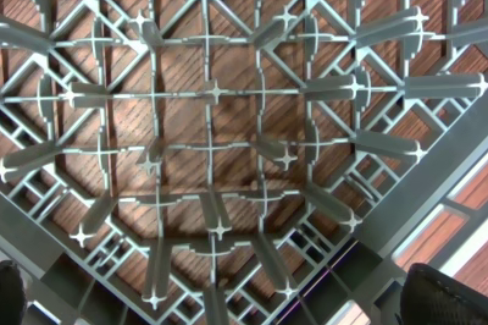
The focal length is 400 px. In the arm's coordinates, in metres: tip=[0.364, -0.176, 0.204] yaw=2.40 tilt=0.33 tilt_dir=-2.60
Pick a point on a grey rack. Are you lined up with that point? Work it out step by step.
Grey rack: pixel (139, 323)
Going straight down, the gripper lands at: (185, 155)
Offset right in the image ≈ -0.034 m
Offset up in the image ≈ -0.124 m
Image right, in the arm's axes = (cos(yaw), sin(yaw)) = (cos(2.40), sin(2.40)) = (-0.737, 0.675)
Image up, in the arm's axes = (-sin(yaw), cos(yaw)) = (-0.675, -0.737)
Move = offset right * image right + offset up * image up = -0.034 * (-0.737, 0.675) + (-0.124) * (-0.675, -0.737) = (0.109, 0.068) m
Goal = tip + move = (0.364, -0.176) + (0.109, 0.068) = (0.473, -0.108) m
Length of the move = sqrt(0.109^2 + 0.068^2) = 0.128 m
Lined up (within 0.02 m)? 0.128 >= 0.02, so no
